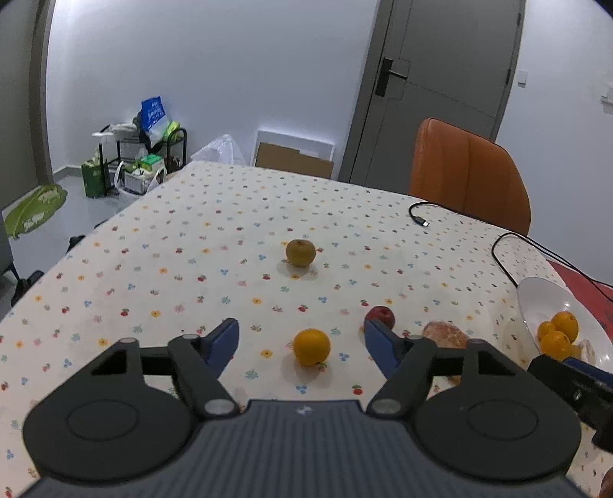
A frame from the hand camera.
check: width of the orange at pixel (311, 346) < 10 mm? nope
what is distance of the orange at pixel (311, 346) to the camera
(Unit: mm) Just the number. 177
